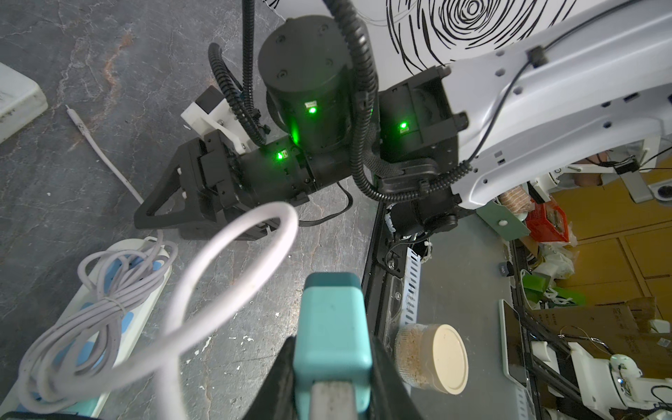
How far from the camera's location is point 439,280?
1.617 feet

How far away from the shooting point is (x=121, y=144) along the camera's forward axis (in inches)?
10.12

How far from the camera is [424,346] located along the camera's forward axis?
12.79 inches

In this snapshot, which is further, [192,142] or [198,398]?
[198,398]

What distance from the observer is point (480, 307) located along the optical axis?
0.548 metres

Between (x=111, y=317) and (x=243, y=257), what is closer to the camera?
(x=111, y=317)

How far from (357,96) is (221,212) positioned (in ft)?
0.422

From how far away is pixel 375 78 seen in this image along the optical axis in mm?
131

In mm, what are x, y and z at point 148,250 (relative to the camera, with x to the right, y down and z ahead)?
(-171, 33, 217)

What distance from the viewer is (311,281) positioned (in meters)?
0.089

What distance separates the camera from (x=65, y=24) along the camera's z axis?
265mm

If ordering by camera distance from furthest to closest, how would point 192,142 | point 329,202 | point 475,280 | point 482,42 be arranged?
point 475,280 > point 482,42 > point 329,202 > point 192,142

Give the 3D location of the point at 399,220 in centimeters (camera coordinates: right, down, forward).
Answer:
(12.1, 1.5, 43.1)

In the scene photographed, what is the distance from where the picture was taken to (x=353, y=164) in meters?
0.170

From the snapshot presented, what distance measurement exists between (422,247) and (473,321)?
0.636ft

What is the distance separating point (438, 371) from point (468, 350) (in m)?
0.226

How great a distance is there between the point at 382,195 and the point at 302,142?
0.256 feet

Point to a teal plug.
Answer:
(333, 319)
